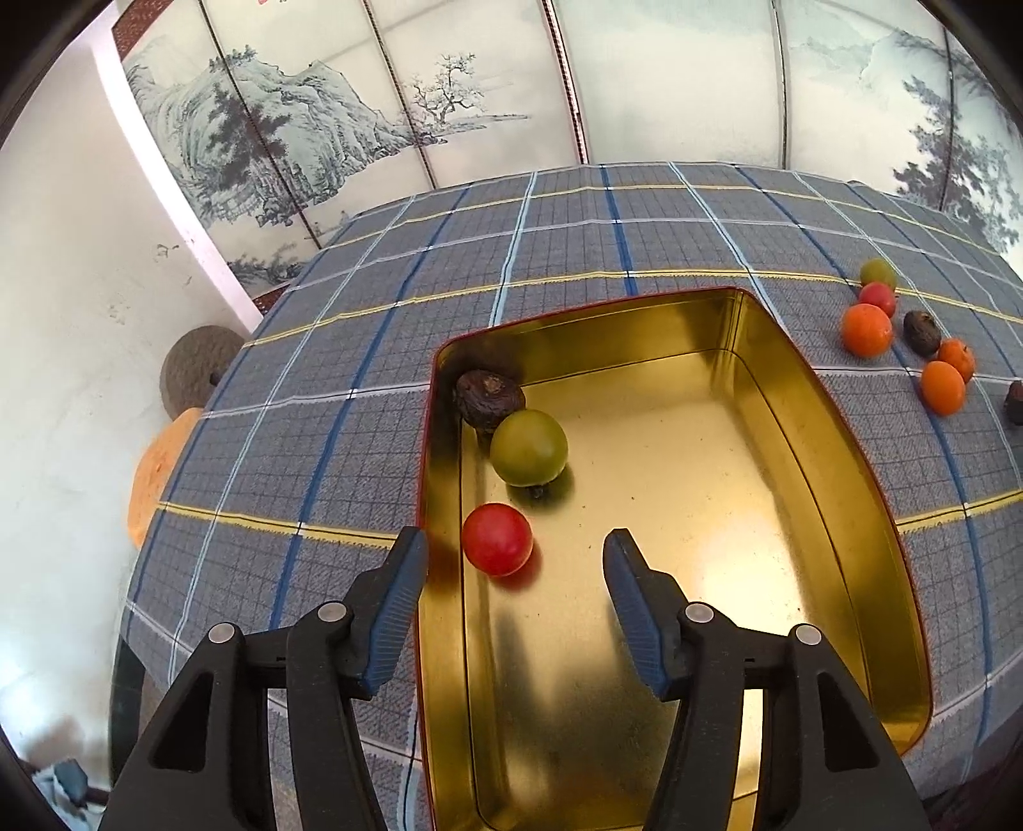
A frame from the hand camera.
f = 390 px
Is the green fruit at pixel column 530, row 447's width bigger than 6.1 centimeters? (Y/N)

N

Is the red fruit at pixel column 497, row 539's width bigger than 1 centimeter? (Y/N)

Y

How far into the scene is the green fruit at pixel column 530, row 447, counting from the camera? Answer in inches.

~6.8 inches

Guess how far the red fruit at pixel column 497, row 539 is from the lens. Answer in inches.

~6.1 inches

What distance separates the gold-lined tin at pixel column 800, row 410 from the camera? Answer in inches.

~6.0 inches

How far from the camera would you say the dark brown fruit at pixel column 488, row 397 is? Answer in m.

~0.202 meters

